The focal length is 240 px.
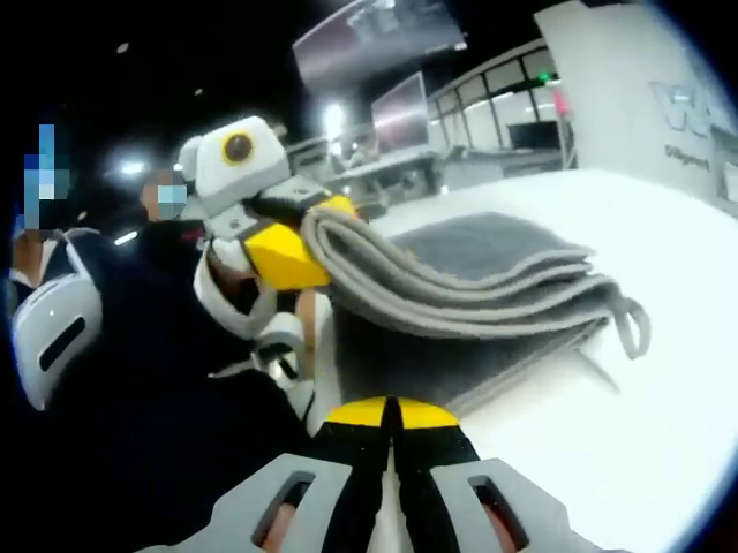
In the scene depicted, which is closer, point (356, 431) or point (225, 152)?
point (356, 431)

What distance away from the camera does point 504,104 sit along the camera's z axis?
284.8cm

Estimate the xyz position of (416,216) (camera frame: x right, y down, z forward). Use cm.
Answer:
(7.2, -15.7, 52.0)

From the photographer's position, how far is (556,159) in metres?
1.842

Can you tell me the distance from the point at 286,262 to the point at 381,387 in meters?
0.095

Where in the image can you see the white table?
(646, 461)

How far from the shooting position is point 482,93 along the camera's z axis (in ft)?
10.108

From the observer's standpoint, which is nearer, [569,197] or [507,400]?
[507,400]

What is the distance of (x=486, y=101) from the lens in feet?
10.281

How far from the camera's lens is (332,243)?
3.86 inches

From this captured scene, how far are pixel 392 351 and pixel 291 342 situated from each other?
0.299 m

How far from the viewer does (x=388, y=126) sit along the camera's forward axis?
72.9cm

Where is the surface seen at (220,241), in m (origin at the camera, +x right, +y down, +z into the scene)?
(-0.106, -0.030, 0.131)

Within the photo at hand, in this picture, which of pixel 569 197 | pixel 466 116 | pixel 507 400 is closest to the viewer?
pixel 507 400

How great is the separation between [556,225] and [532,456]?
339mm

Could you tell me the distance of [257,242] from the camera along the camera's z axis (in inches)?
4.38

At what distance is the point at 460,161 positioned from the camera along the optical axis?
2.089m

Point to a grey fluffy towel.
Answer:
(496,294)

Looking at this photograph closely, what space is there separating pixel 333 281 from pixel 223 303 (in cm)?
20.2
